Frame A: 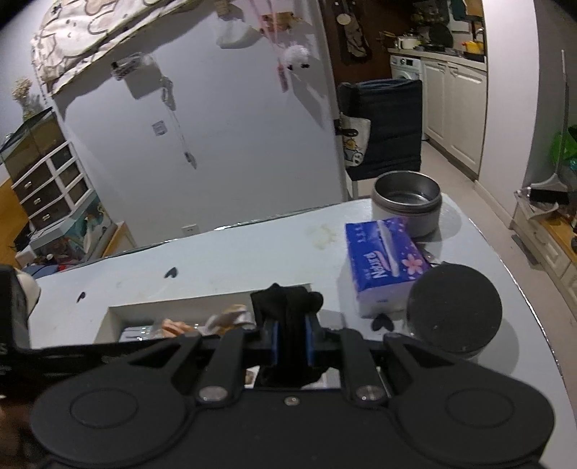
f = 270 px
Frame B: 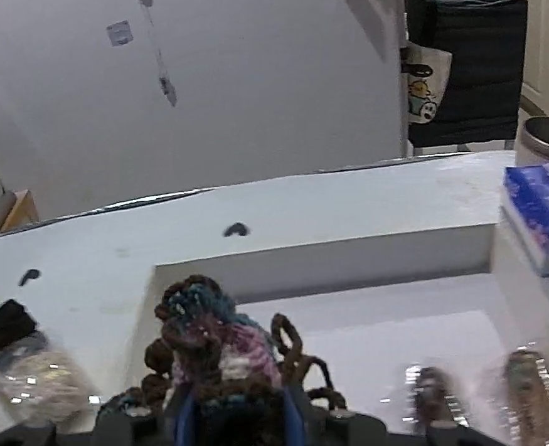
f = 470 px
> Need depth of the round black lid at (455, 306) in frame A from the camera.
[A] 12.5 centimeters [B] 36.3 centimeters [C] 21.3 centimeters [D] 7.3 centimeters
[C]
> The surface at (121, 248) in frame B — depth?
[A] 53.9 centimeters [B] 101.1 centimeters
[A]
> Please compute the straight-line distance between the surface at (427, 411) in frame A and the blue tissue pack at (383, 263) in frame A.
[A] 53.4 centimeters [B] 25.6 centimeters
[B]
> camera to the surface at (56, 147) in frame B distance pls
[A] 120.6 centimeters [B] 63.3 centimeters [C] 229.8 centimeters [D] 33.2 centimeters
[A]
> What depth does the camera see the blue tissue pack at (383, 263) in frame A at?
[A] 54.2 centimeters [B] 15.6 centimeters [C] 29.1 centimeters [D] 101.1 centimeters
[C]
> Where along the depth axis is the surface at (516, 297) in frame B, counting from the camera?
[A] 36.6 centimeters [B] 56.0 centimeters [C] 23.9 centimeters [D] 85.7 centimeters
[A]
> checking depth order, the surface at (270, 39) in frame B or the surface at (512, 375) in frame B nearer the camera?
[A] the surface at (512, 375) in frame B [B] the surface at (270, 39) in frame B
[A]
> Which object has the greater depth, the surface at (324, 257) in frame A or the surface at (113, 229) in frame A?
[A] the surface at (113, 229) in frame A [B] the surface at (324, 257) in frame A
[A]
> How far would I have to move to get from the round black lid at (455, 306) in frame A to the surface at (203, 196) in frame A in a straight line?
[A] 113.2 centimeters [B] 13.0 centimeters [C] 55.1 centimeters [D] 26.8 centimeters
[A]
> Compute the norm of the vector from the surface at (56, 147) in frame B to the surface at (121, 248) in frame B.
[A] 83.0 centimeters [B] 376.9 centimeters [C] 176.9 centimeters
[A]
